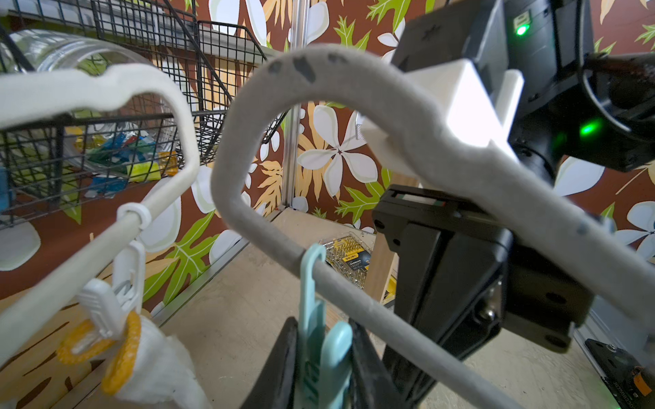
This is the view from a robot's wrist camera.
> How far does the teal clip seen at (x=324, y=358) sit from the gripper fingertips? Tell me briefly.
About 2.3 cm from the teal clip seen at (x=324, y=358).
